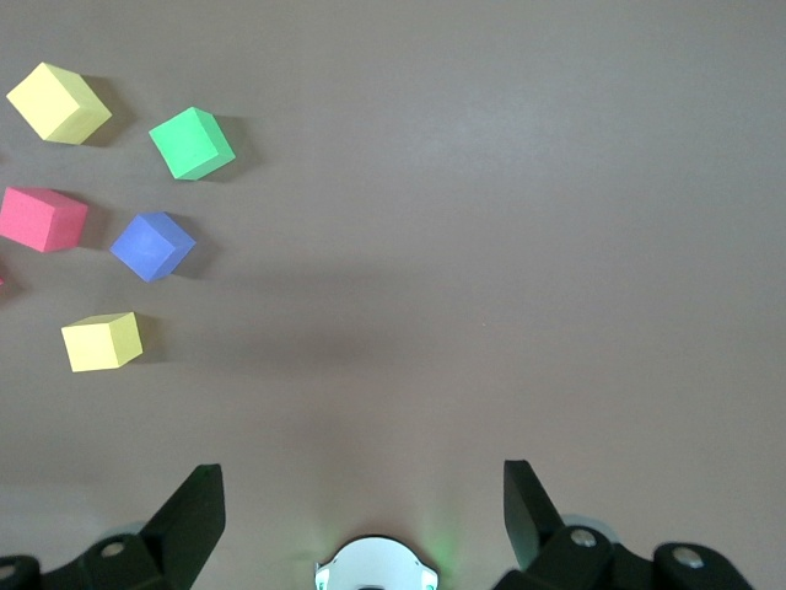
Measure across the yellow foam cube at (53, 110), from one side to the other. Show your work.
Actual size ~ 8.3 cm
Opposite edges: (34, 128), (85, 81)
Size in the image = sqrt((85 - 34)**2 + (128 - 81)**2) = 69 px
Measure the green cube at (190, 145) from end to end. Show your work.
Actual size ~ 7.4 cm
Opposite edges: (165, 160), (219, 129)
Size in the image = sqrt((219 - 165)**2 + (160 - 129)**2) = 62 px
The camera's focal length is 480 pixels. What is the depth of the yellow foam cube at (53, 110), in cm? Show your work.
Distance = focal length * actual size / size in the image = 480 * 8.3 / 69 = 57.7 cm
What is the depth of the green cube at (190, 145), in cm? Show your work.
Distance = focal length * actual size / size in the image = 480 * 7.4 / 62 = 57.3 cm
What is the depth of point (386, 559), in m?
0.691
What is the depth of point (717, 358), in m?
0.648
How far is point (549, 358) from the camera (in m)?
0.655
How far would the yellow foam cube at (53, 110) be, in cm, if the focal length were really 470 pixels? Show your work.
Distance = focal length * actual size / size in the image = 470 * 8.3 / 69 = 56.5 cm
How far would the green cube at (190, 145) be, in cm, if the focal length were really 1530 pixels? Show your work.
Distance = focal length * actual size / size in the image = 1530 * 7.4 / 62 = 182.6 cm
